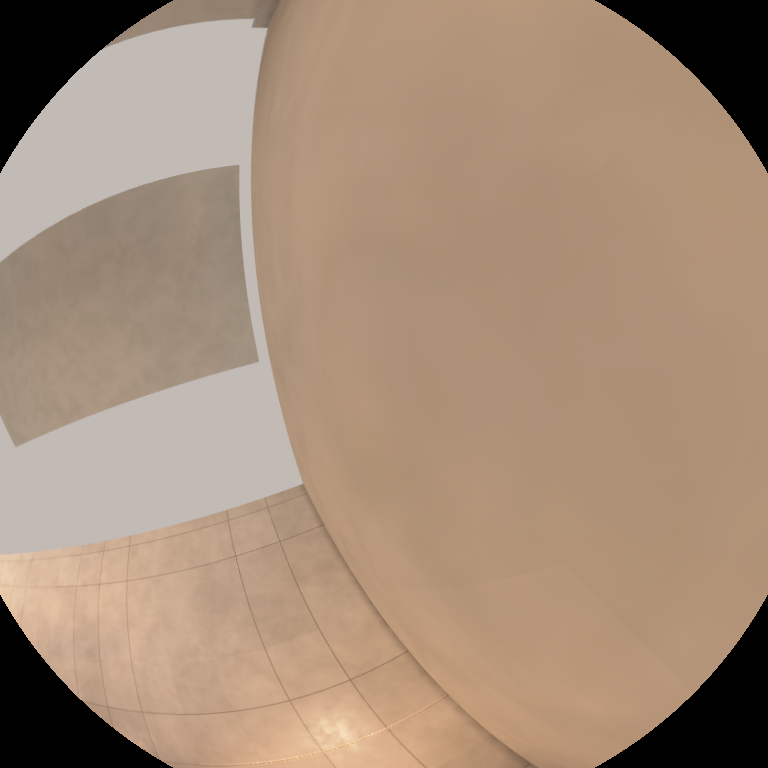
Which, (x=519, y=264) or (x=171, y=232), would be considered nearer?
(x=519, y=264)

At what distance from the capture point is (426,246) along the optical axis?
162 millimetres

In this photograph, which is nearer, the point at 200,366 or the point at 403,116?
the point at 403,116

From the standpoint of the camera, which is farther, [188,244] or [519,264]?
[188,244]

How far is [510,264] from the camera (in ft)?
0.38

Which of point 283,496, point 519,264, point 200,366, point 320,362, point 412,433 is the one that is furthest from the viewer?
point 200,366

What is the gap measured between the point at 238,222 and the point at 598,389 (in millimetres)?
4358

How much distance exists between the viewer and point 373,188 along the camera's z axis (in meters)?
0.19

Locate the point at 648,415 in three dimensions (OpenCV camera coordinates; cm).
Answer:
(11.2, 1.3, 7.1)

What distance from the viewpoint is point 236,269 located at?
128.15 inches

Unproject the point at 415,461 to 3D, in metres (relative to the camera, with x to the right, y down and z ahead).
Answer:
(0.032, 0.078, 0.255)

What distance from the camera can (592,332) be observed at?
0.291 ft

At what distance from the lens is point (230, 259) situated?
10.313 feet

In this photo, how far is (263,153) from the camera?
1.857ft

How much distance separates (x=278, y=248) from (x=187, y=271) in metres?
3.69

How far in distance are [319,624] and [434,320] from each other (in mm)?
1410

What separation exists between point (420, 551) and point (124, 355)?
4.69 meters

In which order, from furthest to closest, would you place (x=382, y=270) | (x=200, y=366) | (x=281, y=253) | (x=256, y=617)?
(x=200, y=366), (x=256, y=617), (x=281, y=253), (x=382, y=270)

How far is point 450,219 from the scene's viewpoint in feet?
0.45

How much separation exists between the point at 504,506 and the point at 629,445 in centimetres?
10.3

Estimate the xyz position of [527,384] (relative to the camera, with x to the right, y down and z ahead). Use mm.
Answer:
(77, 0, 128)

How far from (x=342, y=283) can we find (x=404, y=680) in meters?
1.42

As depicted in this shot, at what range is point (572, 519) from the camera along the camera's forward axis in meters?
0.11
